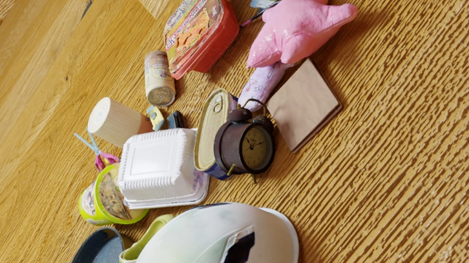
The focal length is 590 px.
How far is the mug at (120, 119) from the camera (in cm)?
119.5
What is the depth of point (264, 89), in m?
0.908
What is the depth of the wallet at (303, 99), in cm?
85.7
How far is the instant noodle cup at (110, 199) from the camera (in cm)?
109.8
